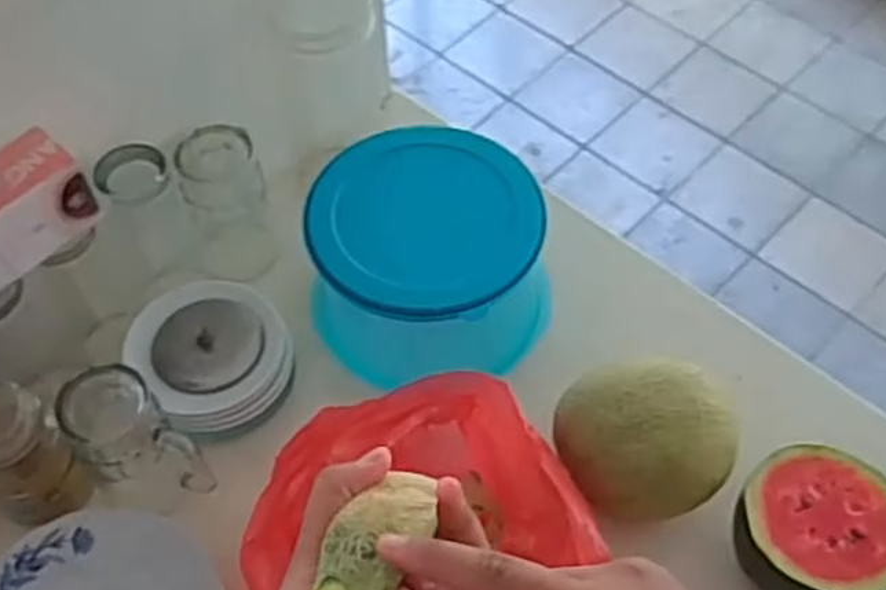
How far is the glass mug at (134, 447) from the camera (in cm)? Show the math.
Edge pixels: (84, 370), (177, 509)
Physical size ≈ 12.9 cm
Size in the image = √((177 - 84)² + (509 - 370)²) = 167 px
Focal length ≈ 960 px
Distance = focal length · physical size / size in the image = 960 · 12.9 / 167 = 74.2 cm
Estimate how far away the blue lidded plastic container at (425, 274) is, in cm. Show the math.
Edge pixels: (414, 125), (412, 381)
Physical size ≈ 21.9 cm
Size in the image = √((414 - 412)² + (381 - 125)²) = 256 px
Distance = focal length · physical size / size in the image = 960 · 21.9 / 256 = 82.1 cm
